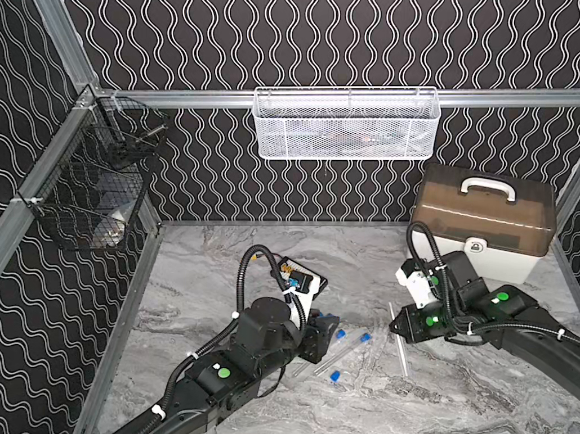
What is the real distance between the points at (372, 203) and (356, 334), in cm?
42.1
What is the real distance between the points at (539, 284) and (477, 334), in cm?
62.3
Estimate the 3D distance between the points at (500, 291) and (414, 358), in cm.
41.0
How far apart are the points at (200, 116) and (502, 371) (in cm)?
92.8
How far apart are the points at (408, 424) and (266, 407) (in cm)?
30.1
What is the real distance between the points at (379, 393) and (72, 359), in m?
0.658
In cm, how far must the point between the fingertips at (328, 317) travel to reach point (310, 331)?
10.8
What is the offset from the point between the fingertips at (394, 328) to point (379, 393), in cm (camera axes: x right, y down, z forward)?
-1.9, 15.5, 9.2
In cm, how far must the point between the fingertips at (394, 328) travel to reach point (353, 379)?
18.7
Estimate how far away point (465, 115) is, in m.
1.015
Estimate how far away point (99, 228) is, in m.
0.840
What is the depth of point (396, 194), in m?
1.199
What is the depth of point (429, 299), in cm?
73.3
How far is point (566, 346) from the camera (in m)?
0.512
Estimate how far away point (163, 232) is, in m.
1.239
